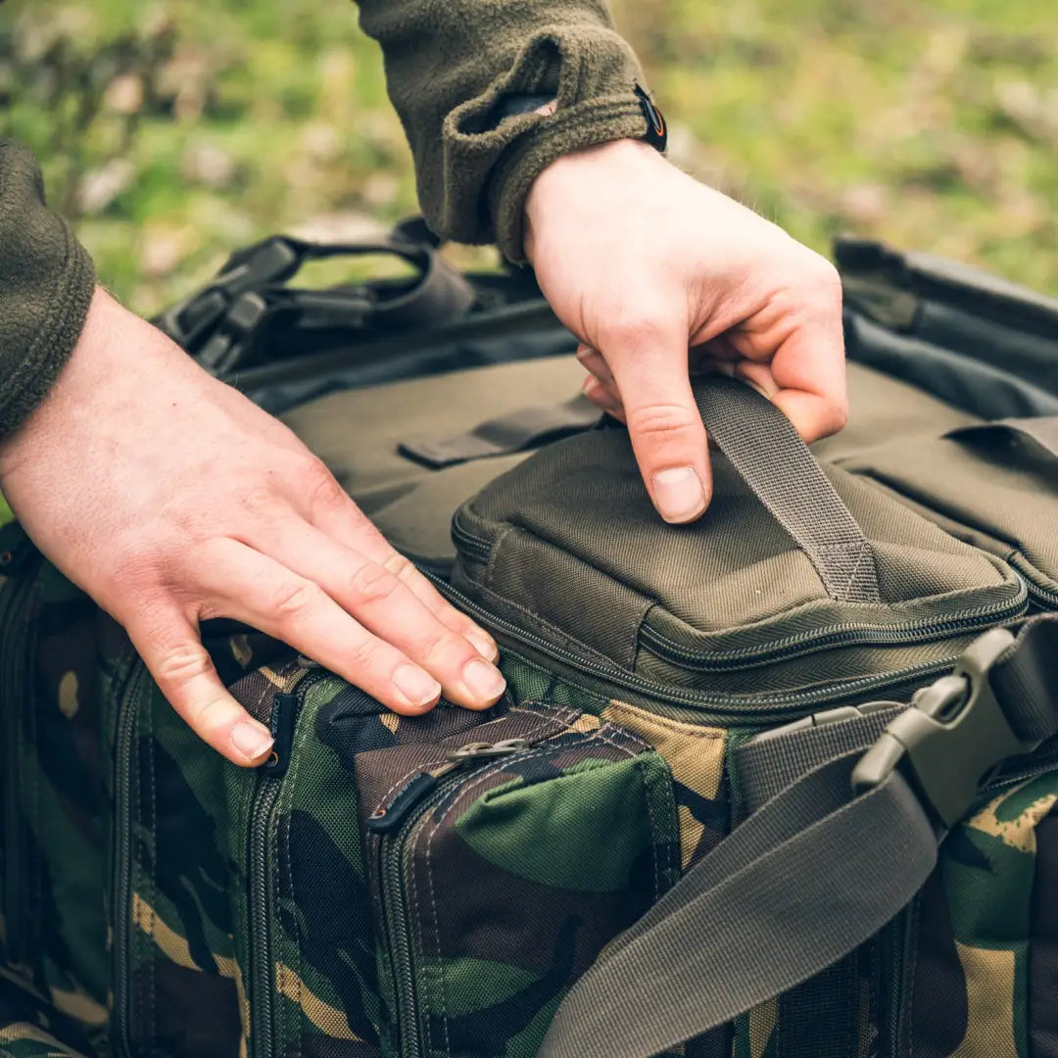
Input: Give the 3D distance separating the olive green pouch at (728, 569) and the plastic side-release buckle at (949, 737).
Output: approximately 0.089m
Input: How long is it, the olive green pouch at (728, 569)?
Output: approximately 0.168m
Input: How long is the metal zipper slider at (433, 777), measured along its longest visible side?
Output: approximately 0.050m
